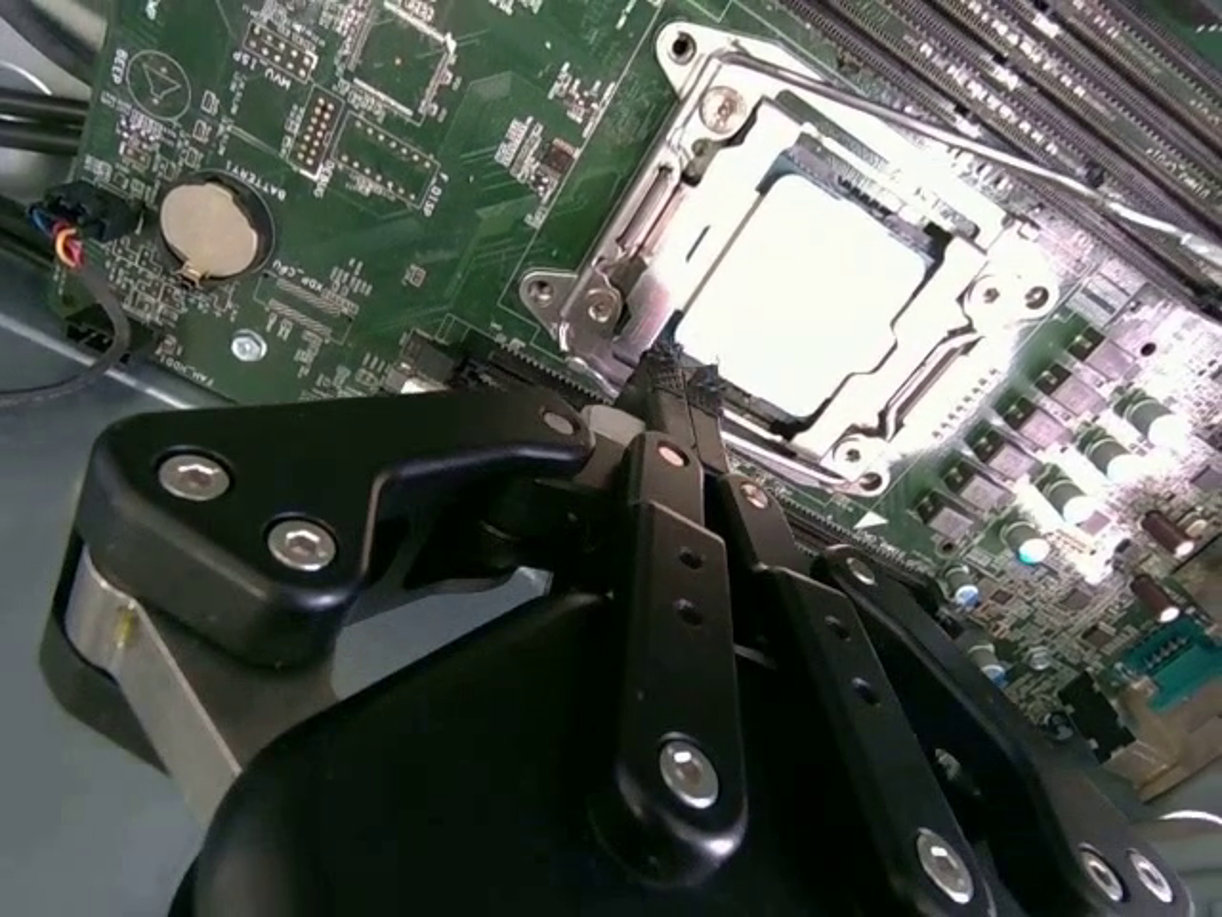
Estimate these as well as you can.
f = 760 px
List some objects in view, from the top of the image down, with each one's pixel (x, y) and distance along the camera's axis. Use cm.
green motherboard: [407, 161]; 15.4 cm
black cable connector: [96, 213]; 14.9 cm
black memory slot: [1169, 268]; 16.0 cm
cylindrical capacitor: [1161, 426]; 17.2 cm
cylindrical capacitor: [1108, 455]; 17.9 cm
cylindrical capacitor: [1068, 499]; 18.3 cm
black memory slot: [814, 532]; 19.4 cm
cylindrical capacitor: [1173, 539]; 18.7 cm
cylindrical capacitor: [1030, 547]; 19.0 cm
cylindrical capacitor: [961, 587]; 19.7 cm
cylindrical capacitor: [1156, 600]; 19.8 cm
cylindrical capacitor: [978, 644]; 21.6 cm
cylindrical capacitor: [1039, 660]; 21.7 cm

